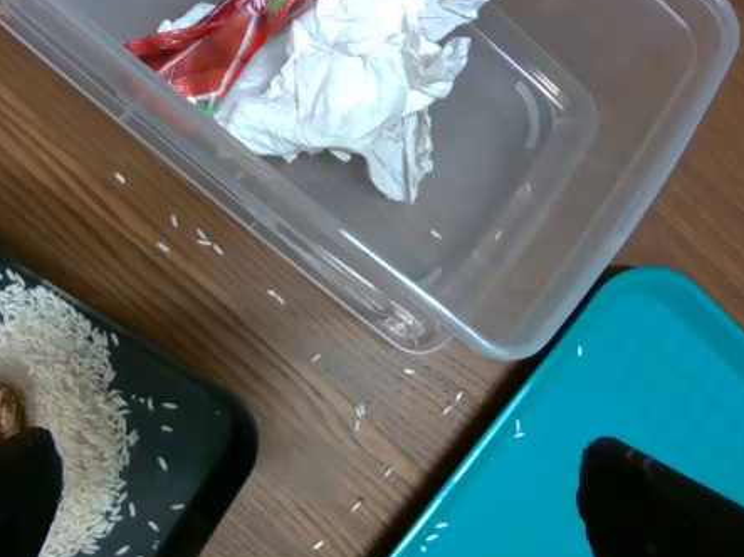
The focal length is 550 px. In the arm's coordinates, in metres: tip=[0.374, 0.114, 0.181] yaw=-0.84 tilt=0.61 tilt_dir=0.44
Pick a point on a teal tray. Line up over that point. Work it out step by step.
Teal tray: at (654, 376)
Spot straight below the gripper: (247, 378)
Offset right in the image ≈ 0.234 m
Offset up in the image ≈ -0.001 m
Image right, in the arm's axes = (cos(yaw), sin(yaw)) = (cos(-0.84), sin(-0.84)) = (0.667, -0.745)
Image up, in the arm's axes = (-sin(yaw), cos(yaw)) = (0.745, 0.667)
Move = offset right × image right + offset up × image up = 0.234 × (0.667, -0.745) + (-0.001) × (0.745, 0.667) = (0.155, -0.175) m
Goal = tip + move = (0.374, 0.114) + (0.155, -0.175) = (0.529, -0.061) m
Distance to move = √(0.155² + (-0.175)²) = 0.234 m
Lined up to begin with (within 0.02 m)? 0.234 ≥ 0.02, so no
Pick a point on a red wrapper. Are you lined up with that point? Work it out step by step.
Red wrapper: at (204, 64)
Spot straight below the gripper: (247, 378)
Offset right in the image ≈ -0.026 m
Offset up in the image ≈ 0.146 m
Image right, in the arm's axes = (cos(yaw), sin(yaw)) = (cos(-0.84), sin(-0.84)) = (0.667, -0.745)
Image up, in the arm's axes = (-sin(yaw), cos(yaw)) = (0.745, 0.667)
Move = offset right × image right + offset up × image up = -0.026 × (0.667, -0.745) + 0.146 × (0.745, 0.667) = (0.091, 0.117) m
Goal = tip + move = (0.374, 0.114) + (0.091, 0.117) = (0.465, 0.231) m
Distance to move = √(0.091² + 0.117²) = 0.148 m
Lined up (within 0.02 m)? 0.148 ≥ 0.02, so no
